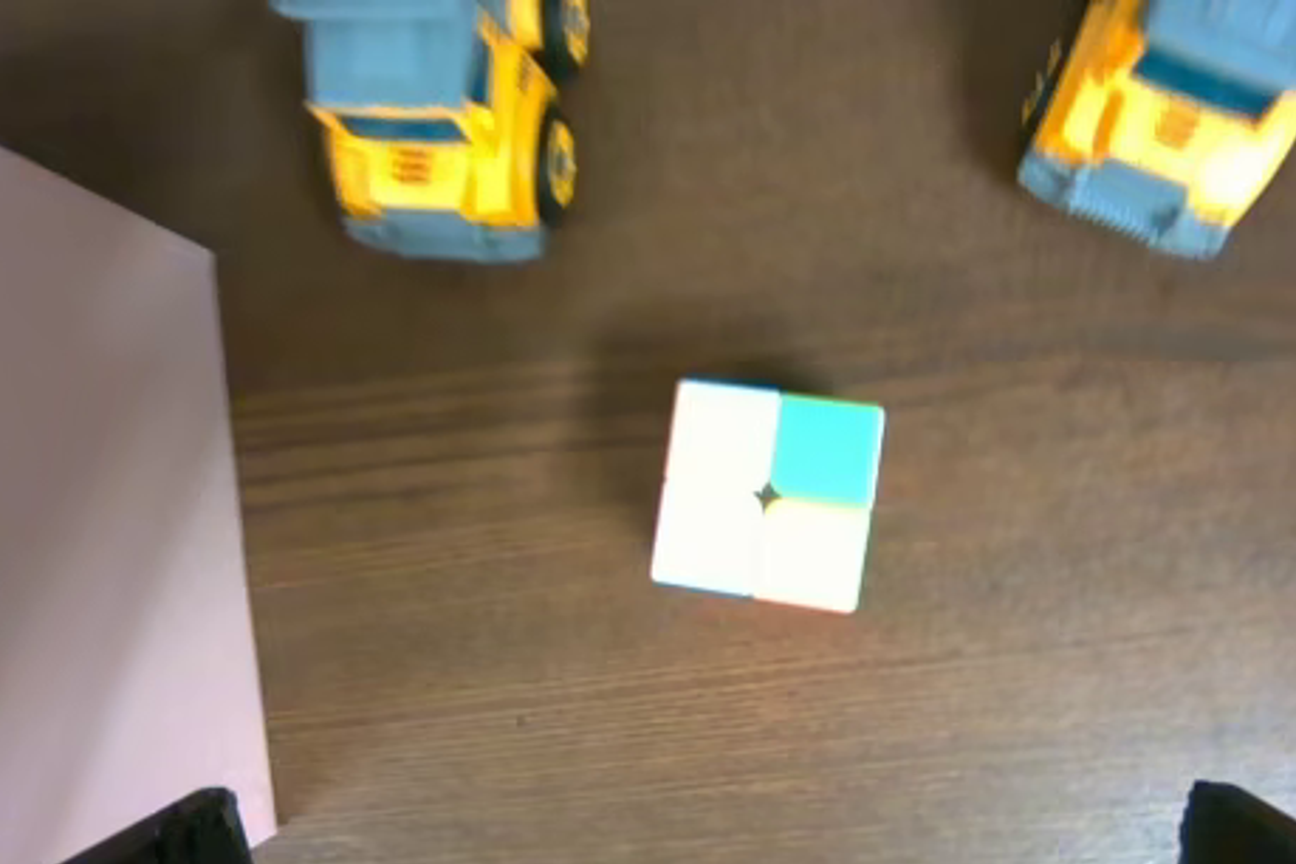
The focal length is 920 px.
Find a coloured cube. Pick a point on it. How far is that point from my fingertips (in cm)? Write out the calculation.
Where the fingertips would meet: at (687, 841), depth ≈ 9.5 cm
Coloured cube: at (775, 453), depth ≈ 21.9 cm
Ahead = object depth - fingertip depth = 21.9 - 9.5 = 12.4 cm
Right of the fingertips ≈ 2.1 cm
Down from the fingertips ≈ -4.7 cm
Total distance = sqrt(ahead^2 + right^2 + down^2) = sqrt(12.4^2 + 2.1^2 + (-4.7)^2) = 13.4 cm
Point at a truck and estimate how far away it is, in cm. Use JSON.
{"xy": [436, 72], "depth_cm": 21.5}
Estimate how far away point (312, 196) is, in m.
0.29
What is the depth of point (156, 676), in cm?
23.8
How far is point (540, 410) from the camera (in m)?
0.28
